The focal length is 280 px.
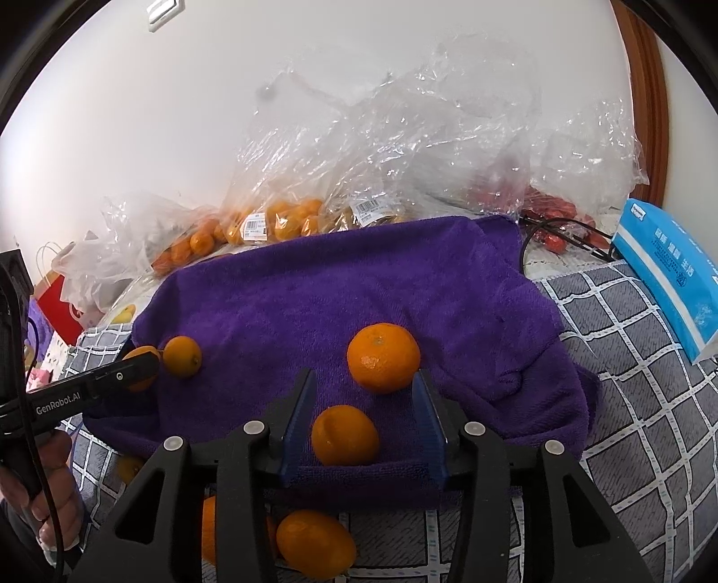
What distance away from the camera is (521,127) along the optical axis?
0.567ft

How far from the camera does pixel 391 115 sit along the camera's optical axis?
234mm

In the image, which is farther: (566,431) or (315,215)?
(315,215)

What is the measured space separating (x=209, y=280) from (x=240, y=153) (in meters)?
0.19

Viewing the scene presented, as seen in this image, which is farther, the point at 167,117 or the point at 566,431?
the point at 167,117

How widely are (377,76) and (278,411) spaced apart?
401 mm

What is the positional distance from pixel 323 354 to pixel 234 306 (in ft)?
0.40

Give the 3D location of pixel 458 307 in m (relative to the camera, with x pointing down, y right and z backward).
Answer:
(0.002, 0.068, -0.193)

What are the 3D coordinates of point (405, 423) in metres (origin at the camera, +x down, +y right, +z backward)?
(0.063, 0.022, -0.136)

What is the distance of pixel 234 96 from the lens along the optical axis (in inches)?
11.69

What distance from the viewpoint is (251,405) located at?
159 mm

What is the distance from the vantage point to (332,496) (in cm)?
9.6

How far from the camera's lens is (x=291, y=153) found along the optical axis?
309mm

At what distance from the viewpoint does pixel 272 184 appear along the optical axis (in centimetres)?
32.7

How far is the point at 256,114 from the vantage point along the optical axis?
26.5cm

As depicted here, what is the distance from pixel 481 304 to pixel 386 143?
194 millimetres

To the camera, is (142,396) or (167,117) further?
(167,117)

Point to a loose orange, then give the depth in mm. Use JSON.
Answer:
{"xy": [344, 435], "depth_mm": 111}
